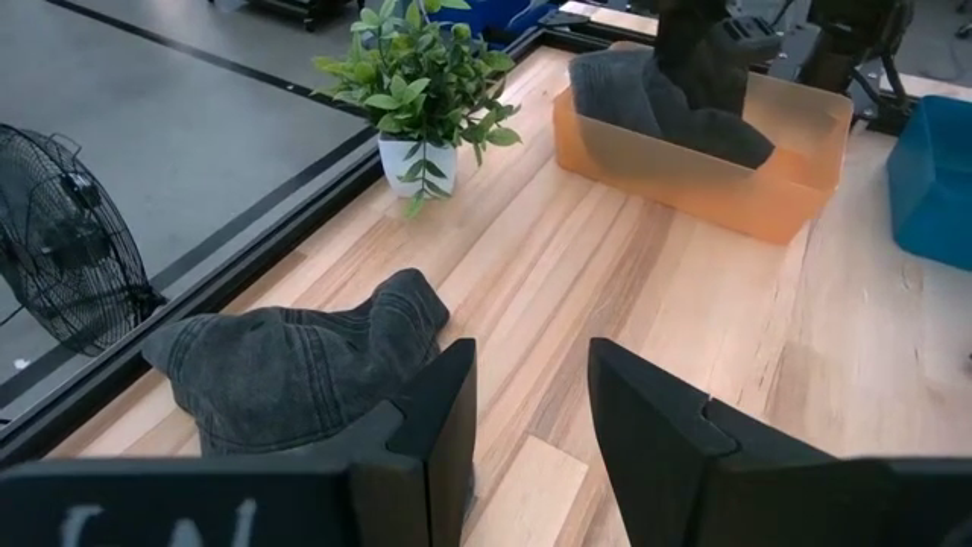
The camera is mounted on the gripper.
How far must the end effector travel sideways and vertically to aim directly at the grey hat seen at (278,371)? 130 millimeters left / 88 millimeters down.
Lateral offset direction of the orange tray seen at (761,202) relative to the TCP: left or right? Right.
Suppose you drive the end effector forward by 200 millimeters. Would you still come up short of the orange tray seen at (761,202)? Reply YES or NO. YES.
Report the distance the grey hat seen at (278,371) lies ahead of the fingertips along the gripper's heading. Approximately 144 millimeters.
